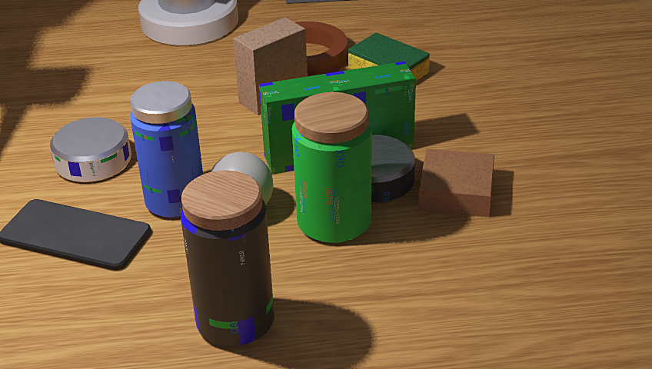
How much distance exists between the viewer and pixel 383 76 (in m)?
1.068

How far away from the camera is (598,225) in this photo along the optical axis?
1.007 metres

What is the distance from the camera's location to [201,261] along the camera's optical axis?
825 mm

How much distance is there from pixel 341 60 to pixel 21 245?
473 millimetres

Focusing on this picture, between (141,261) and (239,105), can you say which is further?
(239,105)

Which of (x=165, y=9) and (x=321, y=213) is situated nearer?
(x=321, y=213)

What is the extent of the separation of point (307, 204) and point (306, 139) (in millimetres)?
74

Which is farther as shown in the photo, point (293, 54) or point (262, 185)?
point (293, 54)

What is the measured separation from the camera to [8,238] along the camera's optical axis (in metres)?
1.000

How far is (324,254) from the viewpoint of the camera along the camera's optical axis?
3.221 feet

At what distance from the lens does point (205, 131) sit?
3.807 feet

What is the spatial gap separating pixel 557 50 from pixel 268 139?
1.460ft

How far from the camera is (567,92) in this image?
1.210 meters

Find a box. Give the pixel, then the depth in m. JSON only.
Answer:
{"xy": [268, 58], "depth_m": 1.153}

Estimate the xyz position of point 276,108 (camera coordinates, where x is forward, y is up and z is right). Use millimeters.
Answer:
(1040, 80, -52)

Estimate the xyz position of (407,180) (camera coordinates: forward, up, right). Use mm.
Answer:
(1040, 4, 85)

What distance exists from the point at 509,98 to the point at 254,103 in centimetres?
30.7

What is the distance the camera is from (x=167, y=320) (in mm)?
913
